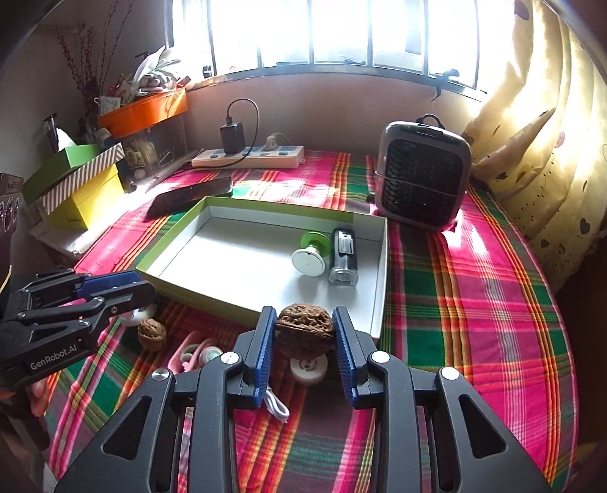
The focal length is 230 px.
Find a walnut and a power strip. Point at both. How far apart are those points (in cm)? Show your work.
Walnut: at (304, 332), depth ≈ 10.4 cm
Power strip: at (287, 156), depth ≈ 42.7 cm
Gap in the image plane ≈ 22.8 cm
Depth gap = 42.7 − 10.4 = 32.3 cm
Distance = √(gap in the image plane² + depth gap²) = √(22.8² + 32.3²) = 39.5 cm
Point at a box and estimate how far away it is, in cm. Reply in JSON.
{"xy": [224, 261], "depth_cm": 25.5}
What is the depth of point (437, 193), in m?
0.24
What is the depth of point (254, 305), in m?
0.21
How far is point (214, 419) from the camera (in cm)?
5.0
